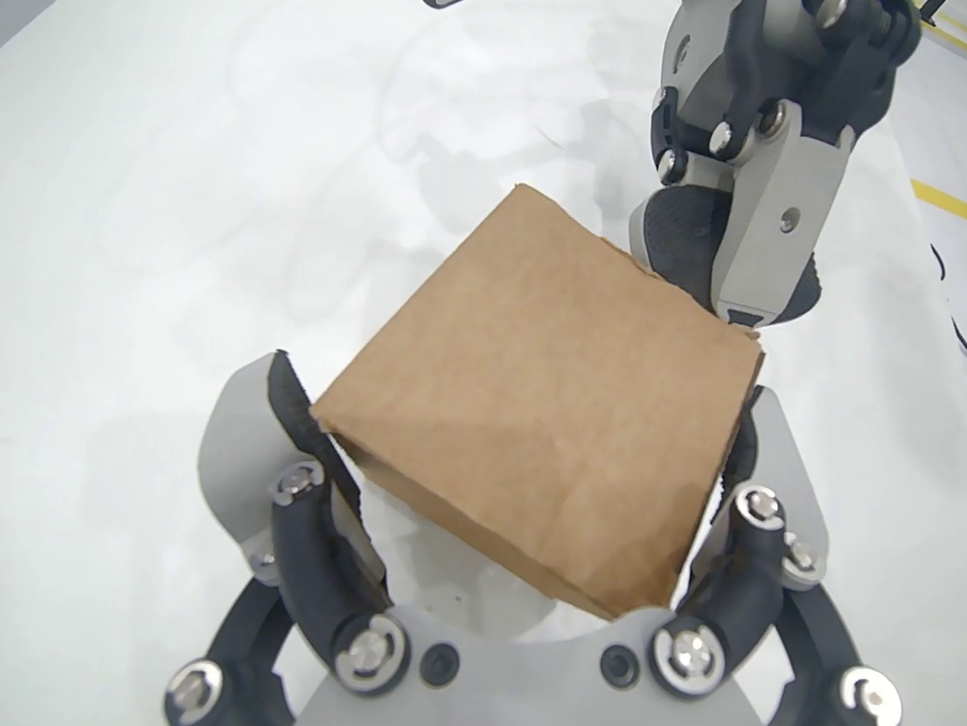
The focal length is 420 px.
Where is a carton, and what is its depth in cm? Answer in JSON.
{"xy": [543, 415], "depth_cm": 9.1}
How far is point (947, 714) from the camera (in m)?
0.162
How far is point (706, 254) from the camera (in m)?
0.122
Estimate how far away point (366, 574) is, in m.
0.076
